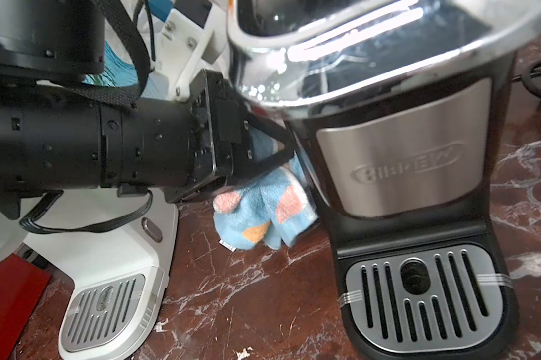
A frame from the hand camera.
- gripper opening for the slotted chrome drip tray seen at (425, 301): 7 centimeters
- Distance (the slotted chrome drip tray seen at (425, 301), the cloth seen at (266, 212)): 13 centimeters
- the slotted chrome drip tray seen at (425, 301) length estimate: 10 centimeters
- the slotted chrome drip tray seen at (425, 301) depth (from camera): 24 centimeters
